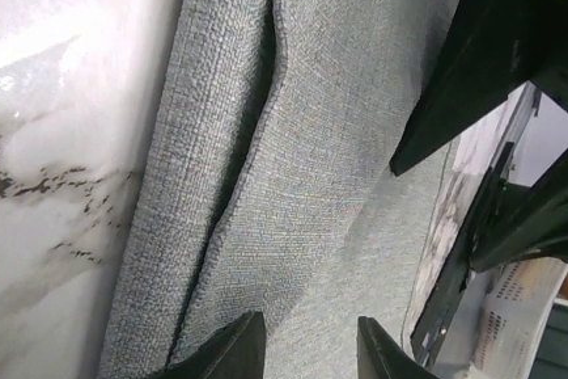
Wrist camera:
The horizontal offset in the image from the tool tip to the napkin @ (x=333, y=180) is one centimetre right.
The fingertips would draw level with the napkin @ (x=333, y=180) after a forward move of five centimetres.
